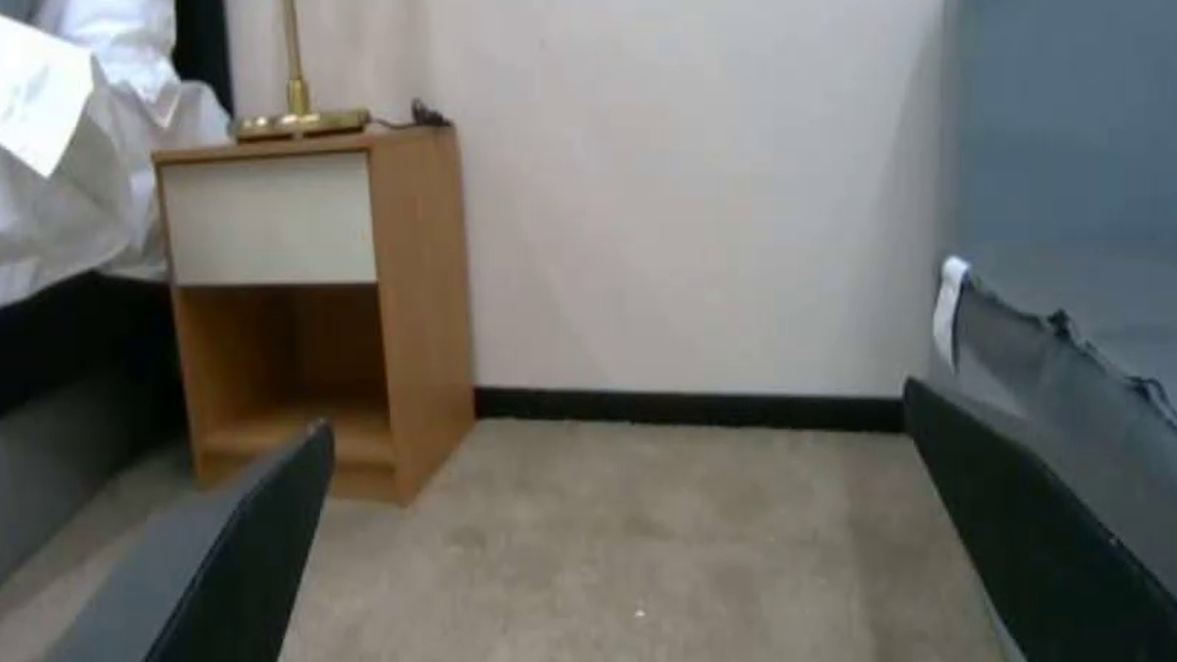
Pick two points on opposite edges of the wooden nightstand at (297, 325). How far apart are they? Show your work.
Real size ≈ 48.6 cm
Edges: (177, 335), (467, 311)
Apparent size = √((467 − 177)² + (335 − 311)²) = 291 px
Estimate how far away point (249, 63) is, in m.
1.42
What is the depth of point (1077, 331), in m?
0.54
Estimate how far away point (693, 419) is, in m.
1.33
